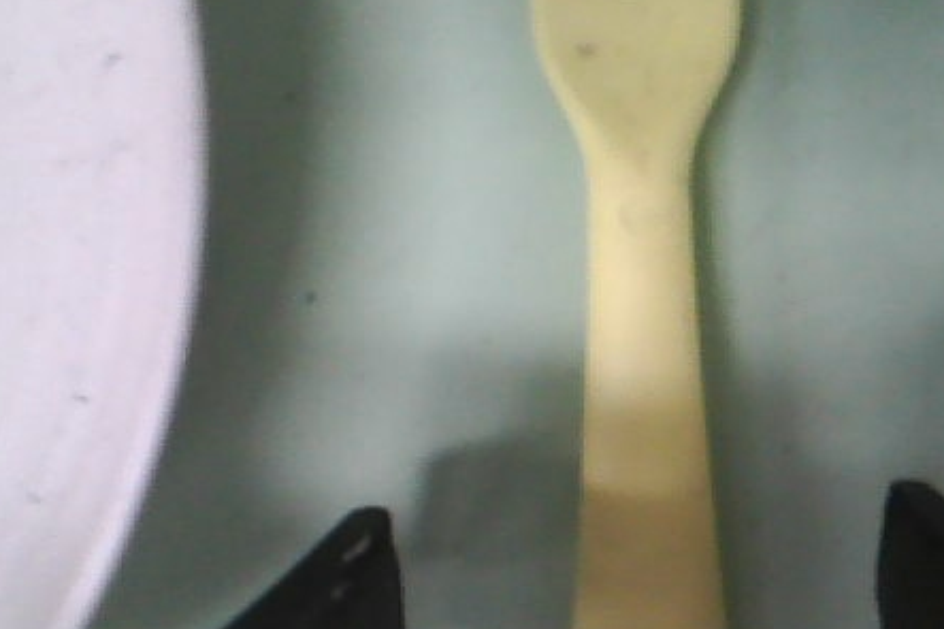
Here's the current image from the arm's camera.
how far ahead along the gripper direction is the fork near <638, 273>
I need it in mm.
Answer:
20 millimeters
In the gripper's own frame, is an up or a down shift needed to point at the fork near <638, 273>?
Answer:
Up
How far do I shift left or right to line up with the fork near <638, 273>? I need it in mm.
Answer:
Left: 2 millimeters
